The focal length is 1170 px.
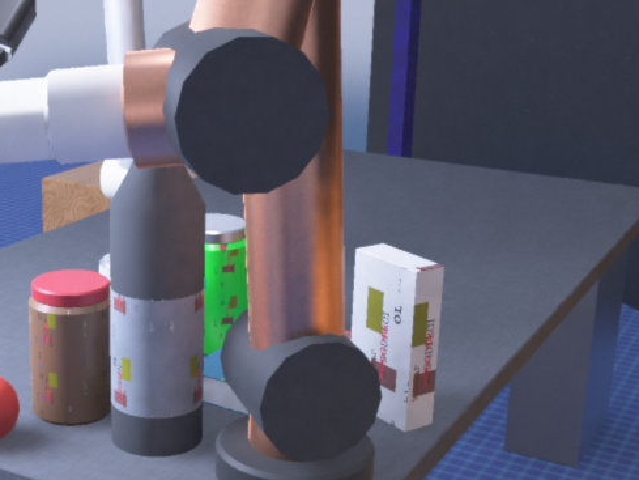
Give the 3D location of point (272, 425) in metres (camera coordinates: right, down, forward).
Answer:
(-0.039, 0.155, 0.976)

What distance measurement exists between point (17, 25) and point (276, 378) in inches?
18.10

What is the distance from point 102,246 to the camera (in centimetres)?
173.3

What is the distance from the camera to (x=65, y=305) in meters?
1.103

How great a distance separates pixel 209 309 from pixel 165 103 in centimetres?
53.8

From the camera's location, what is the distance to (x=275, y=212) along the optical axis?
954 millimetres

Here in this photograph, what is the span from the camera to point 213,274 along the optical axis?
1299 mm

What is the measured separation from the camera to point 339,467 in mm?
1012

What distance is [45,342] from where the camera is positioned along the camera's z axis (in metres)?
1.115

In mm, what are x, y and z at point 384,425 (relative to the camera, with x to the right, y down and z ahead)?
(65, 186, 1180)

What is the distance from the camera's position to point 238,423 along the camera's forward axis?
1.087m

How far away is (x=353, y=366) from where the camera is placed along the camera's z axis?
988 mm

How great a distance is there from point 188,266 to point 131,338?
0.280ft

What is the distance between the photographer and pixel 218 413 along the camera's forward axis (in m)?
1.187

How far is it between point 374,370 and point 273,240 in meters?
0.143

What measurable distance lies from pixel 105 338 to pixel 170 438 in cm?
12.3

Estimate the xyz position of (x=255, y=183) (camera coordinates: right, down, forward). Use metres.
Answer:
(-0.044, -0.039, 0.808)
